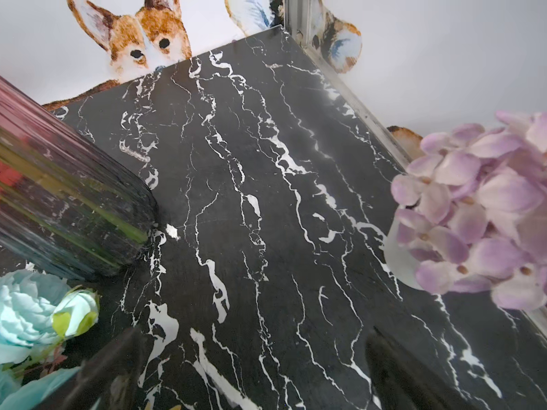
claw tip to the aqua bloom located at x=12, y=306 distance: 7 inches
